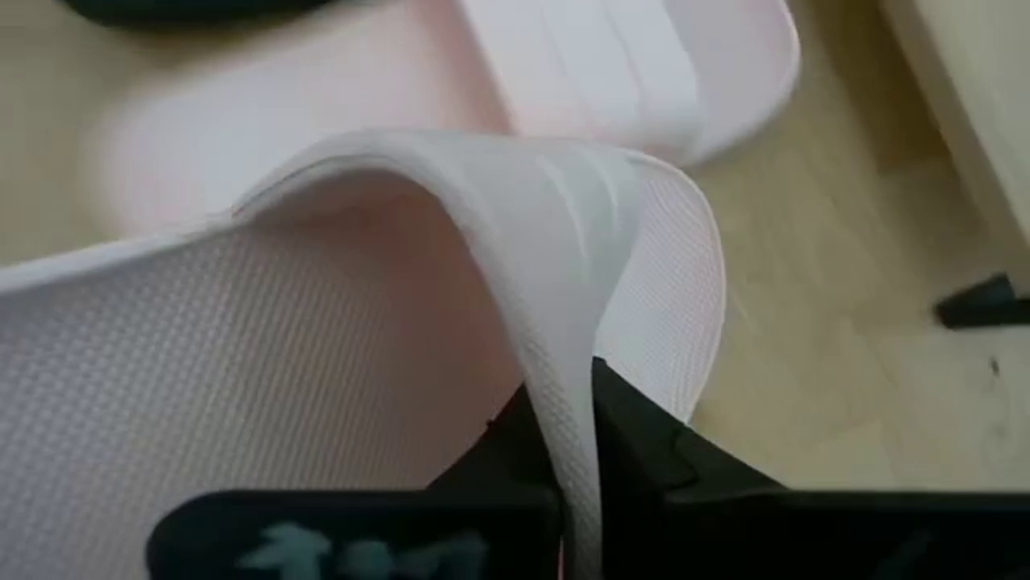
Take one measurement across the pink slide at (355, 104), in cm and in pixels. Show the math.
Real size ≈ 29.0 cm
Edges: (100, 136), (798, 50)
Size in the image = √((798 − 100)² + (136 − 50)²) = 703 px
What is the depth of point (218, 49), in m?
0.21
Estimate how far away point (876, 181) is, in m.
0.23
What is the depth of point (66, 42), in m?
0.22
